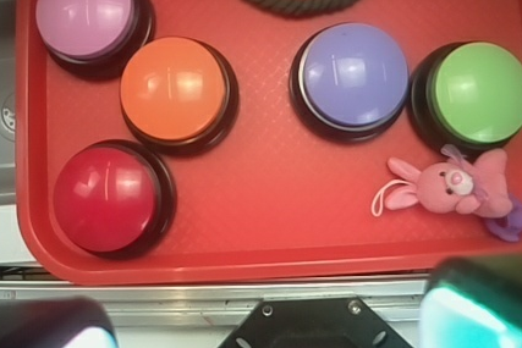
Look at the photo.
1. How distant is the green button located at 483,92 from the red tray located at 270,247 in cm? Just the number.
18.2
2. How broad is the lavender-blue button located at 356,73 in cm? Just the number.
7.5
